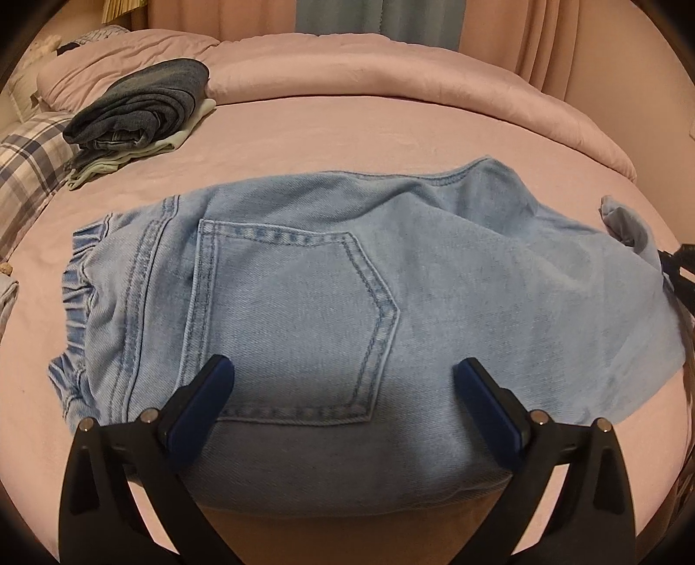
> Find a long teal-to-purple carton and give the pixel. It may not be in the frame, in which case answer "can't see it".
can't see it
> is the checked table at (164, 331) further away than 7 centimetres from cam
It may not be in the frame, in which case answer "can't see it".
can't see it
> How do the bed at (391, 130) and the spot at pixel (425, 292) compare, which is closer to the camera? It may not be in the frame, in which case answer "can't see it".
The spot at pixel (425, 292).
